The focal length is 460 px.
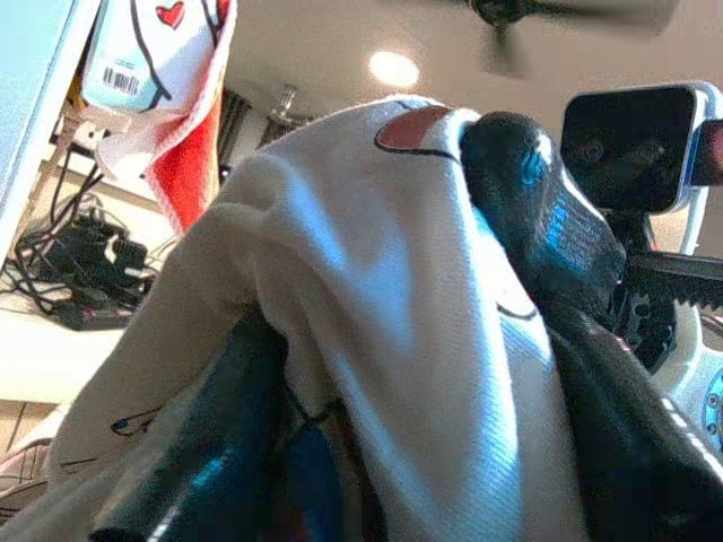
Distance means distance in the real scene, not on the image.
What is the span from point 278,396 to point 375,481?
21 mm

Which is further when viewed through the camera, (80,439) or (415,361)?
(80,439)

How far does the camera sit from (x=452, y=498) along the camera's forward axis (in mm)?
56

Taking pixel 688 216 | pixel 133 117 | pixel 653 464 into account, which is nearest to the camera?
pixel 653 464

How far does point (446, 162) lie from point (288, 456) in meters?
0.052

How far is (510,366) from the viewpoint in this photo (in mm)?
63

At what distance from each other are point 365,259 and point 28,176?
28.3 cm

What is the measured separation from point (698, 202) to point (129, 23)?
0.335 m

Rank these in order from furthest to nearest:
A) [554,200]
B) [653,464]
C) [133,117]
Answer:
[133,117]
[554,200]
[653,464]

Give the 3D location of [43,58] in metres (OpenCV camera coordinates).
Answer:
(-0.187, -0.125, 0.264)

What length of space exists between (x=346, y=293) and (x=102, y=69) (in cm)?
32.3

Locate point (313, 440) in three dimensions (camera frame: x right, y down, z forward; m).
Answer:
(-0.008, 0.026, 0.071)

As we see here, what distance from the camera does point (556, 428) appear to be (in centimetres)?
6.3

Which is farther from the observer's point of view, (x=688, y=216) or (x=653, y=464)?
(x=688, y=216)

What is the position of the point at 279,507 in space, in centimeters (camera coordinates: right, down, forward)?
(-1.3, 3.6, 6.9)

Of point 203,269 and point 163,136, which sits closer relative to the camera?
point 203,269

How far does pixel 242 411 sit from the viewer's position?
0.066 meters

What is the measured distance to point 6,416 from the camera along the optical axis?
0.489 m

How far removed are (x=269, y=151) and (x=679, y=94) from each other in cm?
13.1

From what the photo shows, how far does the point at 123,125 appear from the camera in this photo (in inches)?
13.79

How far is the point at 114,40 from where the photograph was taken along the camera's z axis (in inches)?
11.68

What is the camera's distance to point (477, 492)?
56 mm

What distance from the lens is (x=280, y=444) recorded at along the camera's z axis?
72 mm
